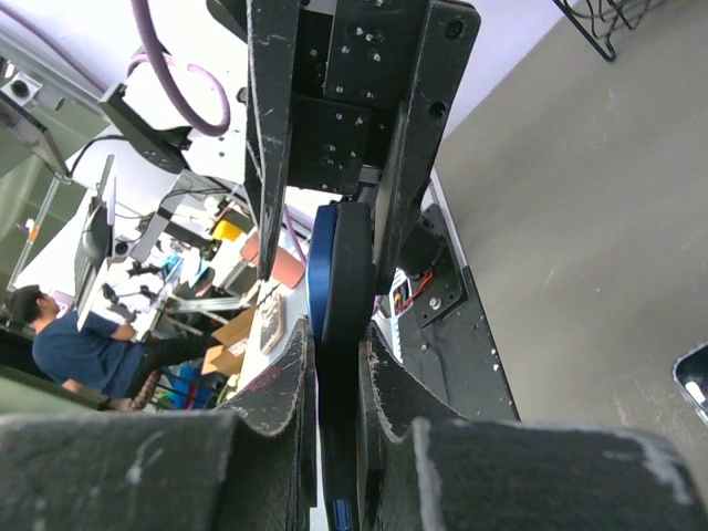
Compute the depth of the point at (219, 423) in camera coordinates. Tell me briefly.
0.03 m from the camera.

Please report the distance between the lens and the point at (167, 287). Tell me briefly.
Looks like 3.12 m.

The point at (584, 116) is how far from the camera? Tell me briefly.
About 0.46 m from the camera.

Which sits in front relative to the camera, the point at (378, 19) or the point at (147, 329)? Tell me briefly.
Closer: the point at (378, 19)

